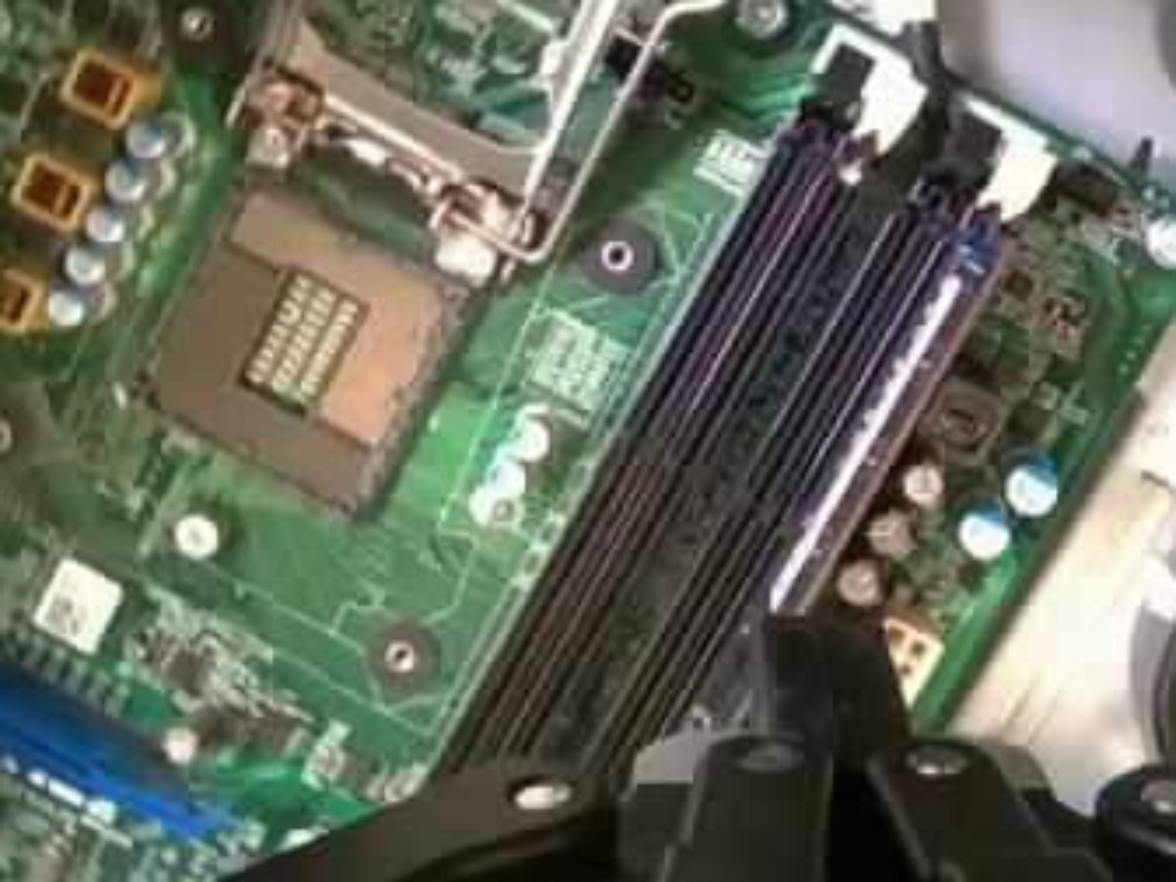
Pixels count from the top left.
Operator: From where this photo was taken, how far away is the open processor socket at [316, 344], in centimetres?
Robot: I'd say 21.9 centimetres.
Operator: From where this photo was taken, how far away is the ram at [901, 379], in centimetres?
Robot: I'd say 19.6 centimetres.
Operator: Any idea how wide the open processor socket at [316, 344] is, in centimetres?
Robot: 4.0 centimetres, roughly.
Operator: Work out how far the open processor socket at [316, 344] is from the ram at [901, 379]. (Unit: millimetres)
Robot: Close to 92 millimetres.
